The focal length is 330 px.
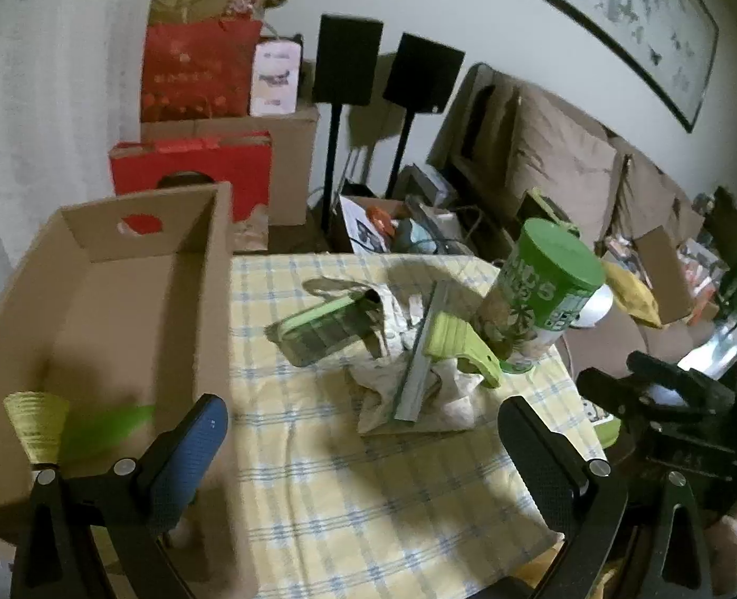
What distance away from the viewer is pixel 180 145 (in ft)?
1.48

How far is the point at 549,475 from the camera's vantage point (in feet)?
0.22

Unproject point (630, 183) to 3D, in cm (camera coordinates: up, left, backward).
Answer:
(50.1, -113.0, -99.0)

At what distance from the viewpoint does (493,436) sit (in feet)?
0.89

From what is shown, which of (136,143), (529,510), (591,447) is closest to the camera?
(529,510)

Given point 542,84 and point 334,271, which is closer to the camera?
point 334,271

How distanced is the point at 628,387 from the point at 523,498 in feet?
0.54

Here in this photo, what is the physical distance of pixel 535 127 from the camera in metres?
0.77

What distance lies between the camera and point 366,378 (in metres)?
0.27

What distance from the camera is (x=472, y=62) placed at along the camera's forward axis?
839mm

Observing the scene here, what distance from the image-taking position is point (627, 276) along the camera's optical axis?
2.835ft

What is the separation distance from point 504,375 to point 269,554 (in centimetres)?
28.7

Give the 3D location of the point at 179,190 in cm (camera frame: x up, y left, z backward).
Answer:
(11.7, 20.1, -29.0)

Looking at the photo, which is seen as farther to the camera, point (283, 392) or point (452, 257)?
point (452, 257)

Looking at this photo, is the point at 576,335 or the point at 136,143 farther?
the point at 576,335

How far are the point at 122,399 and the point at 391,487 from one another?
9.43 inches

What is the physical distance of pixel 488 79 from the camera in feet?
2.83

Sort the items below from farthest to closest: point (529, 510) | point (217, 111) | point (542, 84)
point (542, 84) > point (217, 111) > point (529, 510)

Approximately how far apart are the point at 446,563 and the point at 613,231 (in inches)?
57.07

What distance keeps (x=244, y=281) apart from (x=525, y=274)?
0.29 m

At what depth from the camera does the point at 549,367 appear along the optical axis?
13.68 inches

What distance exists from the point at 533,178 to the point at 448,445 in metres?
0.84

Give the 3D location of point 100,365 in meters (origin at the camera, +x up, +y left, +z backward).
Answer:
(-0.062, 0.253, -0.225)
